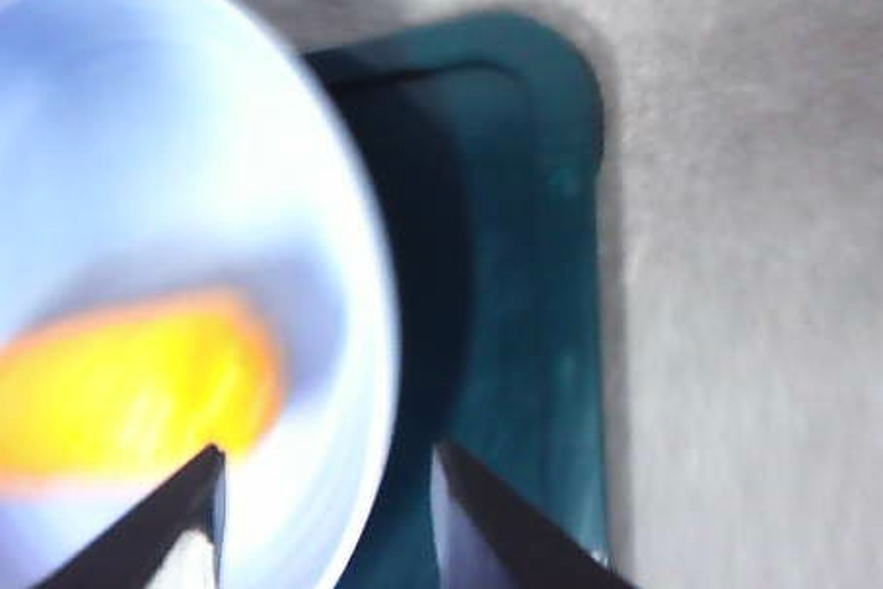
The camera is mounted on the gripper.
Gripper pointing at the blurred corn at <100, 389> with under 3.7 cm of offset from its axis? Answer yes or no. -> no
How far is the blurred corn at <100, 389> beyond where the jaws currently end, along the gripper axis, in centimetres? A rough figure will do. -> The blurred corn at <100, 389> is 8 cm ahead.
